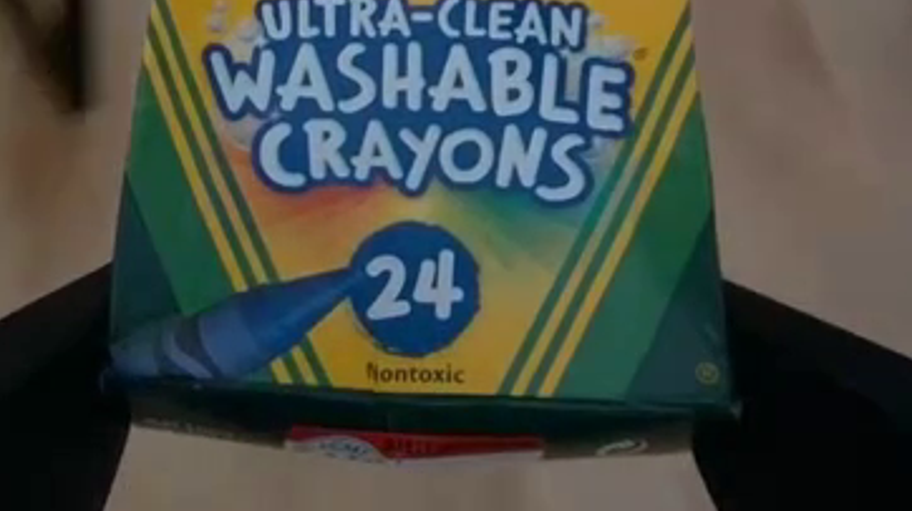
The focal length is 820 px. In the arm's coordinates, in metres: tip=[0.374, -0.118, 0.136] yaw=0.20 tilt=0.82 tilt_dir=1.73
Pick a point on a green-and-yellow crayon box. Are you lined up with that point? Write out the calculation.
Green-and-yellow crayon box: pixel (406, 61)
Going straight down, the gripper lands at: (413, 311)
Error right in the image ≈ -0.002 m
Error up in the image ≈ 0.023 m
Image right, in the arm's axes = (cos(yaw), sin(yaw)) = (cos(0.20), sin(0.20)) = (0.980, 0.199)
Image up, in the arm's axes = (-sin(yaw), cos(yaw)) = (-0.199, 0.980)
Move = error right * image right + error up * image up = -0.002 * (0.980, 0.199) + 0.023 * (-0.199, 0.980) = (-0.007, 0.022) m
Target = tip + move = (0.374, -0.118) + (-0.007, 0.022) = (0.367, -0.096) m
Distance to move = sqrt((-0.007)^2 + 0.022^2) = 0.023 m
Lined up (within 0.02 m)? 0.023 >= 0.02, so no
